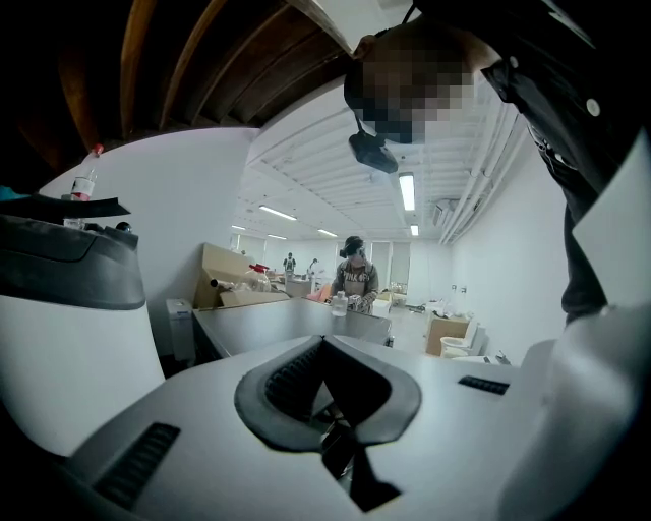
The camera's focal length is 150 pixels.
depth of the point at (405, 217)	370.1 cm
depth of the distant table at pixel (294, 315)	57.9 cm
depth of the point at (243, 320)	45.6 cm
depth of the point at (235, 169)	130.8 cm
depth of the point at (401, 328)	328.9 cm
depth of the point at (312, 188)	302.7 cm
